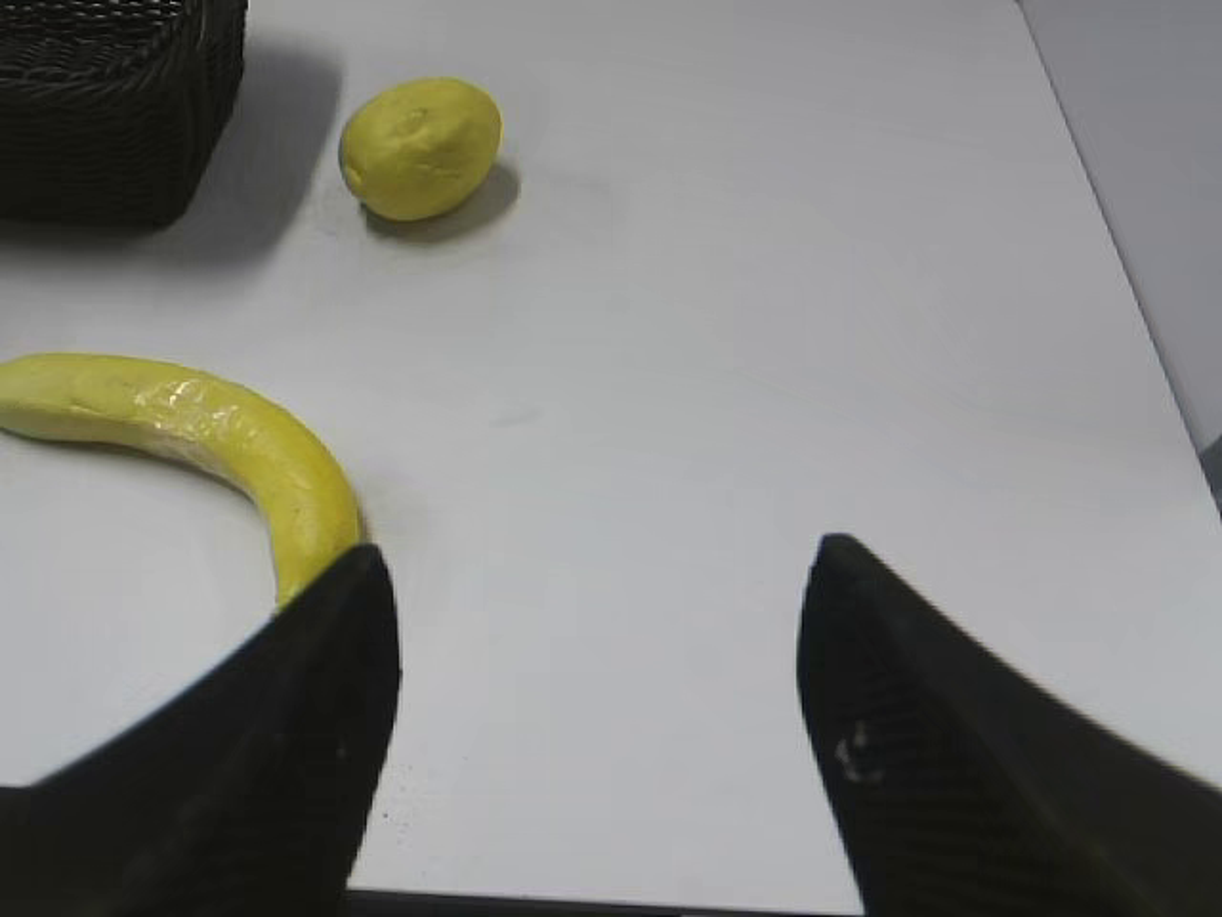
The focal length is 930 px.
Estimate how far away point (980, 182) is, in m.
0.56
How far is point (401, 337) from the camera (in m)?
0.46
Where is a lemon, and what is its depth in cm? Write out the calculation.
Location: (419, 146)
Opposite edges: (342, 176), (503, 122)
Span in pixels = √((503 - 342)² + (176 - 122)²) = 170 px
Actual span ≈ 8.8 cm
Depth = focal length · actual span / span in pixels = 930 · 8.8 / 170 = 48.1 cm
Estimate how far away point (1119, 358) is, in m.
0.47
